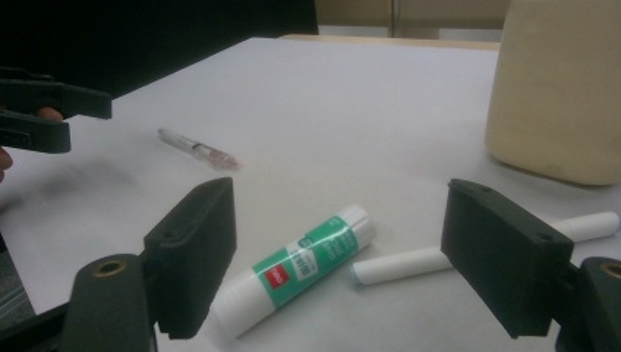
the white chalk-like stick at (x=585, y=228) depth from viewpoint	16.9 centimeters
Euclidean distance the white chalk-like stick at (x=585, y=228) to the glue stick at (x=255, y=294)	17.7 centimeters
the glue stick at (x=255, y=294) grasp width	2.4 centimeters
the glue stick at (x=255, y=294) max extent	9.5 centimeters
